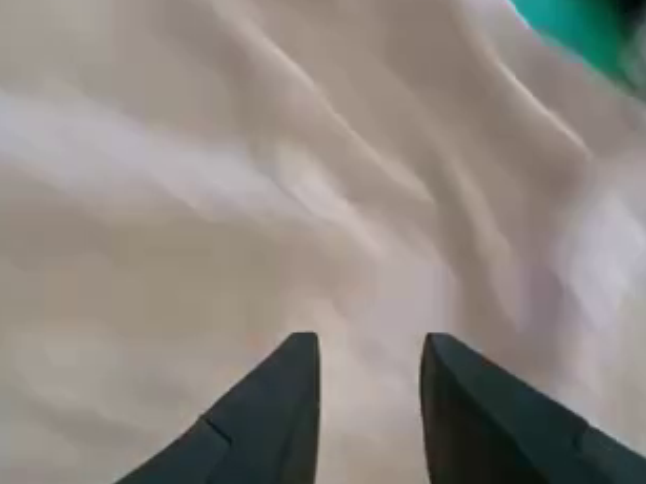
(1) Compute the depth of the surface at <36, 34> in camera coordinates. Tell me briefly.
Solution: The camera is 26.7 centimetres from the surface at <36, 34>.
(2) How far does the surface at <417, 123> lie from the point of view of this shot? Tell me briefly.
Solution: Roughly 38.3 centimetres from the viewpoint.
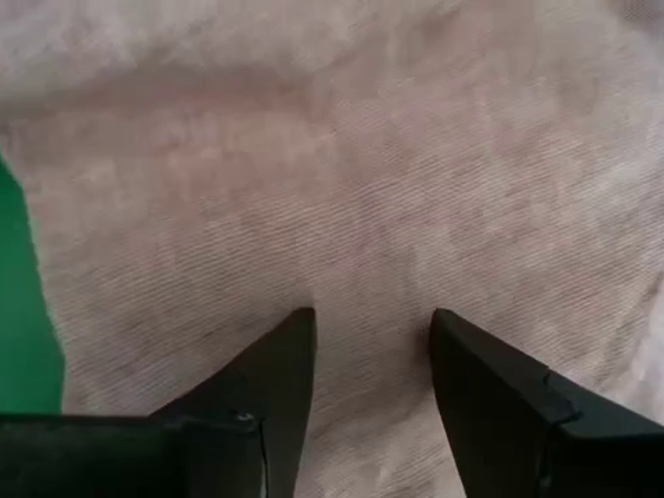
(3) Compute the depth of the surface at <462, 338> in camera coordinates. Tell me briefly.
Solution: The camera is 8.7 centimetres from the surface at <462, 338>.
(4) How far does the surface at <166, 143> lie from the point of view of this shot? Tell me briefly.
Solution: Roughly 10.4 centimetres from the viewpoint.
